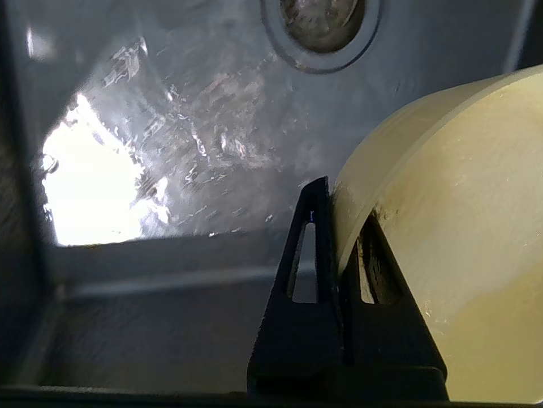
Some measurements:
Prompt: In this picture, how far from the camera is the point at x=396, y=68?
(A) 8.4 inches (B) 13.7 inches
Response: B

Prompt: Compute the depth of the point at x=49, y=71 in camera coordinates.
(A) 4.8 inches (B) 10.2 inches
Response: B

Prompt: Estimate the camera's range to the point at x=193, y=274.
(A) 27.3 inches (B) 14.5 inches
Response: B

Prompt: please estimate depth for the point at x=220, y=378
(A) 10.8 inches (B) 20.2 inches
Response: A

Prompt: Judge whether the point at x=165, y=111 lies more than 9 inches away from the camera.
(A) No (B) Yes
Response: B

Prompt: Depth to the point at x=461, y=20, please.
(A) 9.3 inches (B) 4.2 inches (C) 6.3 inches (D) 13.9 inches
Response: D

